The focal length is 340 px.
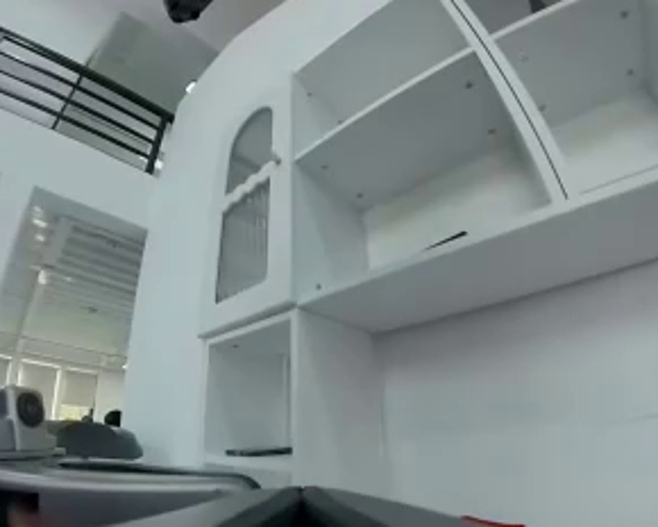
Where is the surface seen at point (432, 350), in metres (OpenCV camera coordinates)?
(0.191, 0.157, 0.602)

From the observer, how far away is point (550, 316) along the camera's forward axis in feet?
1.618

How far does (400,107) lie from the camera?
22.38 inches

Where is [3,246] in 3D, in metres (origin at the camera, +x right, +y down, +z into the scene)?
(-1.647, -0.137, 1.329)

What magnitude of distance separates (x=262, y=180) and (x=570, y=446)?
0.720 metres

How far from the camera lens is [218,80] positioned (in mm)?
2127

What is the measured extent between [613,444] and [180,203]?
1932mm

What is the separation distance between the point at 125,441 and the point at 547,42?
4.795ft

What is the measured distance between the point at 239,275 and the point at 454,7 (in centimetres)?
62.5

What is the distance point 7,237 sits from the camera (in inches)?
53.58

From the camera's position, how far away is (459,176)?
2.232 feet

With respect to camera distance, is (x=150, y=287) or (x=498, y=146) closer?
(x=498, y=146)

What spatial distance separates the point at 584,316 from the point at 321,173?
21.16 inches

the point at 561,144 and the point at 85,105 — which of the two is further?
the point at 85,105

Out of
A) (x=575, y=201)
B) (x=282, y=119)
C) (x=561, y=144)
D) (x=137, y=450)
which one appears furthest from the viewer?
(x=137, y=450)

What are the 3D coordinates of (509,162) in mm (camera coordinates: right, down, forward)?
(342, -197, 613)

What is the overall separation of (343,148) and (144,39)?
12.110 ft

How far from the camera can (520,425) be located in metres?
0.461

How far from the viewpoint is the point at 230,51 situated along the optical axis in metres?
2.274

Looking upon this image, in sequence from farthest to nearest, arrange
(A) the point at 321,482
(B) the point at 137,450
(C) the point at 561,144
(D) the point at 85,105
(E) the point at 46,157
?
(D) the point at 85,105, (E) the point at 46,157, (B) the point at 137,450, (C) the point at 561,144, (A) the point at 321,482

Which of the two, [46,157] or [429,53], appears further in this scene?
[46,157]

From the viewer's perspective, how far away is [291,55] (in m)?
1.465

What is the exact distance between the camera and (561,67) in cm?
47.1
